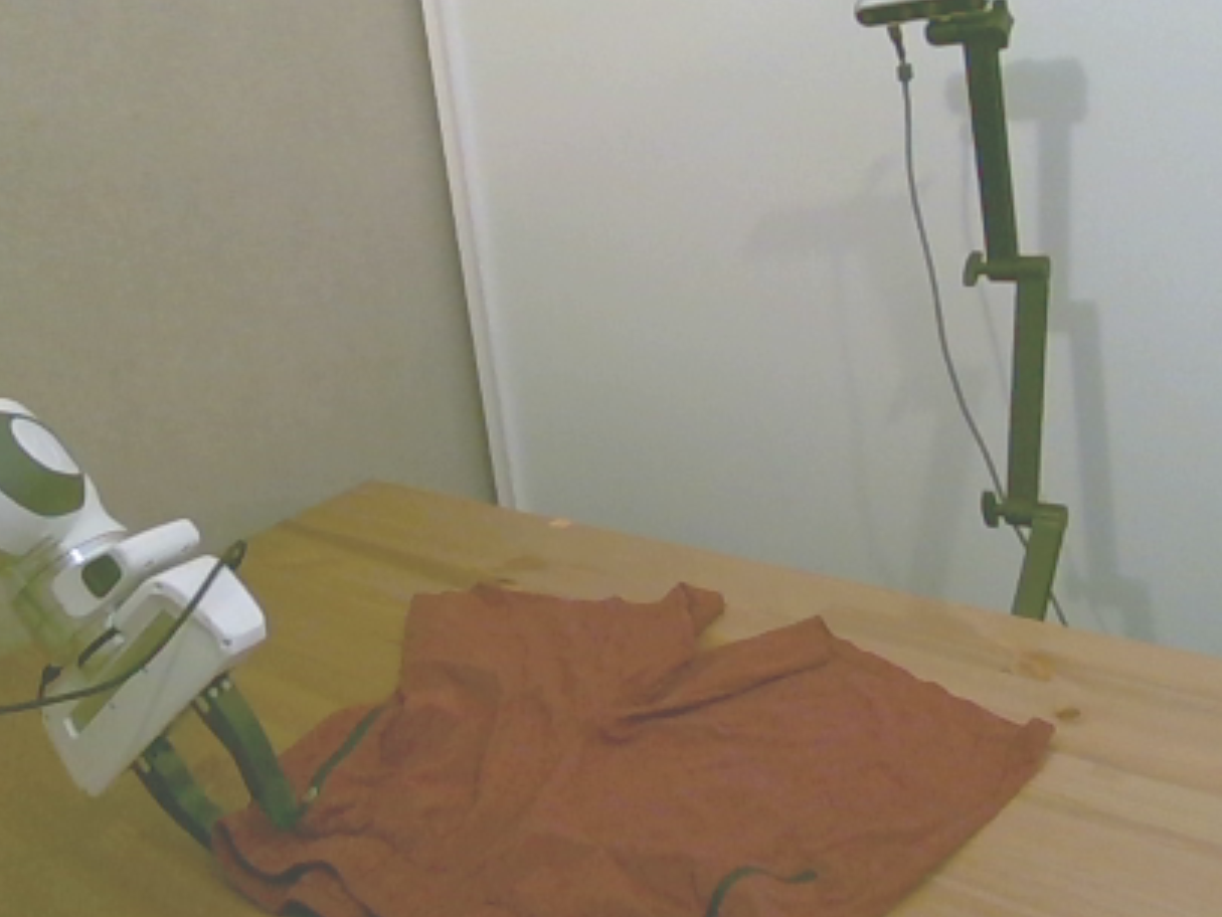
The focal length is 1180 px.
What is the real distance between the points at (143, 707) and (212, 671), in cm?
5.7
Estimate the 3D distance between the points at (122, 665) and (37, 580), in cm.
7.8
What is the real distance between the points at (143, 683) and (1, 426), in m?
0.190
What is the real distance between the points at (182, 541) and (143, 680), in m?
0.092
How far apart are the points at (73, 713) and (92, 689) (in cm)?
2.9
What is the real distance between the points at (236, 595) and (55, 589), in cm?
11.8
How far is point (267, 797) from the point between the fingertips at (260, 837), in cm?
4.2
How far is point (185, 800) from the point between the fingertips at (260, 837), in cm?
5.8
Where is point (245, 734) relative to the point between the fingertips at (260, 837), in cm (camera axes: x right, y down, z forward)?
-0.7, -7.0, -1.2
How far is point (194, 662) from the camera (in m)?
0.740
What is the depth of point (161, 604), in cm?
74.9
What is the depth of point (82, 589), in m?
0.751
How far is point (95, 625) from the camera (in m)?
0.766
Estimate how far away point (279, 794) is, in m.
0.745
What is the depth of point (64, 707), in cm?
80.5
